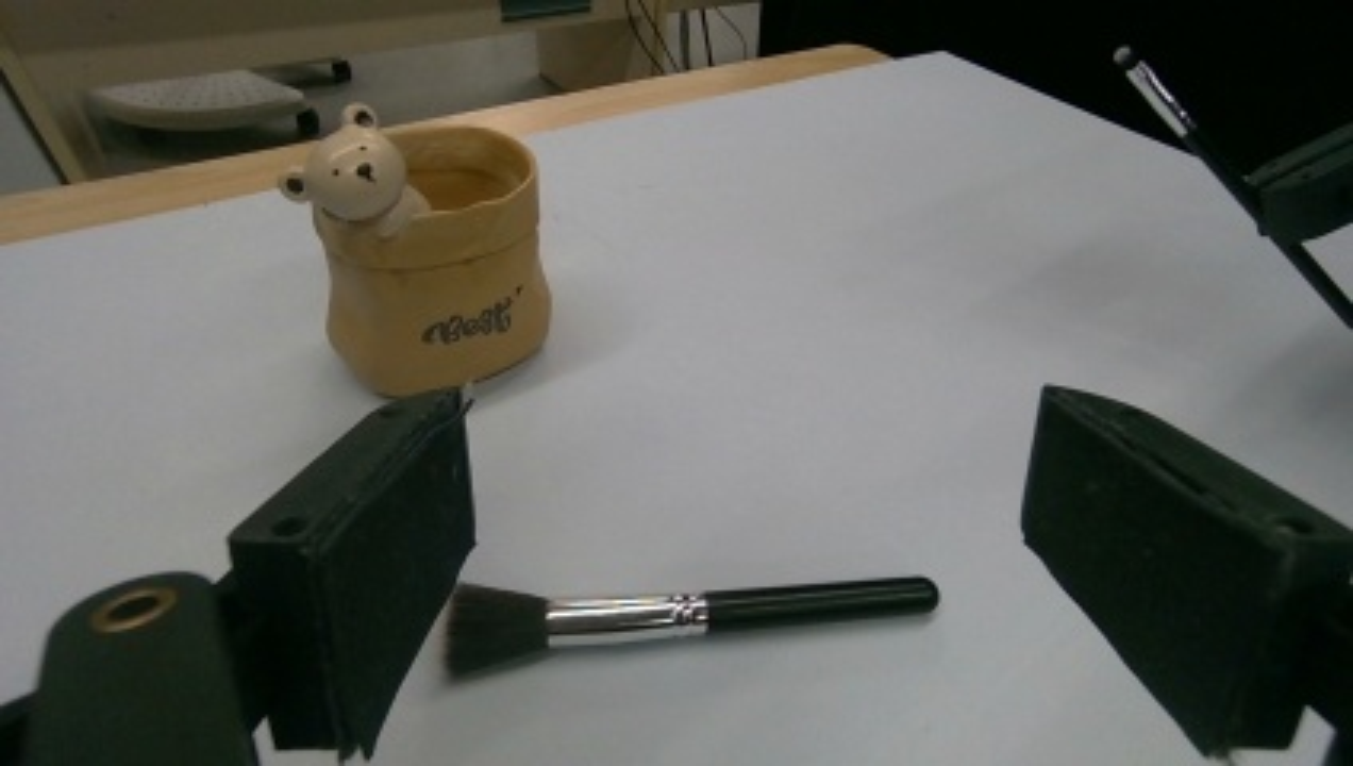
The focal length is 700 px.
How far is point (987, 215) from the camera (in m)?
0.411
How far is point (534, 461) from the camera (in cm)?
25.0
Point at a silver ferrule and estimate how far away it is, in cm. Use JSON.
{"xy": [585, 620], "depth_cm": 19.8}
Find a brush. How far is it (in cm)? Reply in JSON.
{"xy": [505, 623], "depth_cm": 19.1}
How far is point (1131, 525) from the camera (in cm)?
7.6
